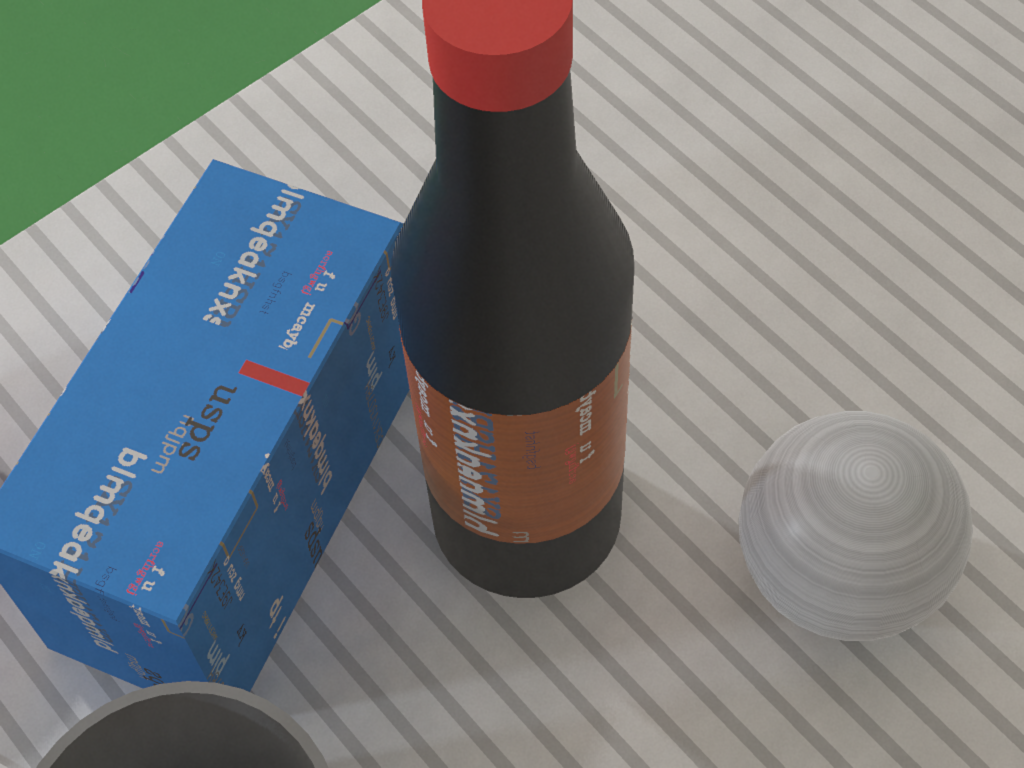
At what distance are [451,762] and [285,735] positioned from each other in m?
0.082

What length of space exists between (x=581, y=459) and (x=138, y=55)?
4.815ft

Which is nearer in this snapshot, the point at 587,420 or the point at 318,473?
the point at 587,420

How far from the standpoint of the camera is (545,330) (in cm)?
39.1

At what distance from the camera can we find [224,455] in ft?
1.489

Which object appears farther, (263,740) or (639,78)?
(639,78)

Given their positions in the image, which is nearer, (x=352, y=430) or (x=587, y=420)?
(x=587, y=420)

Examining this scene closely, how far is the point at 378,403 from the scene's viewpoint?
52.7 centimetres

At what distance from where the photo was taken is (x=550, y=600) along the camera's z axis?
516 mm

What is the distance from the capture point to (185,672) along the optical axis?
46.7 centimetres

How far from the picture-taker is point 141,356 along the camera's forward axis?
18.54 inches

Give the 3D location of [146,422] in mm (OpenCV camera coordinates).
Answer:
(-100, 11, 460)

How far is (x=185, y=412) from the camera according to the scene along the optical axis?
46.1 cm

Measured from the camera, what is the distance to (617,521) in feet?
1.691

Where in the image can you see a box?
[209,437]

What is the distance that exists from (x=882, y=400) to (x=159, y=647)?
244 millimetres

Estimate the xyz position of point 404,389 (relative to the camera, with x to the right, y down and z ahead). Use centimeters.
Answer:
(-3.5, 0.2, 54.9)

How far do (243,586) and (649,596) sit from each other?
127mm
